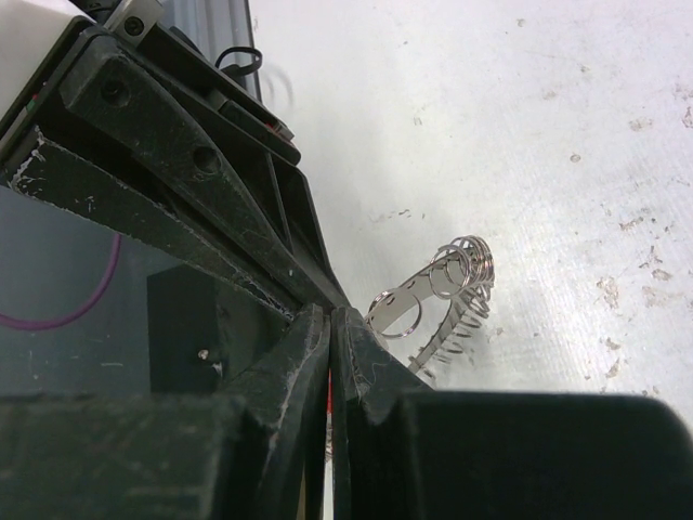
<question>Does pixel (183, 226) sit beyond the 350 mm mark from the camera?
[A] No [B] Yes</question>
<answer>[A] No</answer>
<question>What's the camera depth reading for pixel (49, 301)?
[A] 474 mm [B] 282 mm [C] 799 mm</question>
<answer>[A] 474 mm</answer>
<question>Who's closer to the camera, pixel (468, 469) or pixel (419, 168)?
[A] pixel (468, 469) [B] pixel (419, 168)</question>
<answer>[A] pixel (468, 469)</answer>
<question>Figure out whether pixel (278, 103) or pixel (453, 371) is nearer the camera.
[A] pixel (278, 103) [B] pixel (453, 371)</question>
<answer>[B] pixel (453, 371)</answer>
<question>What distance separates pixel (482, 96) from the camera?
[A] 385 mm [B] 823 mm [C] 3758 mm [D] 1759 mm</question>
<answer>[A] 385 mm</answer>
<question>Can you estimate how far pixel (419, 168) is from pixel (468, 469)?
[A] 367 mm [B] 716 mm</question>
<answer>[A] 367 mm</answer>
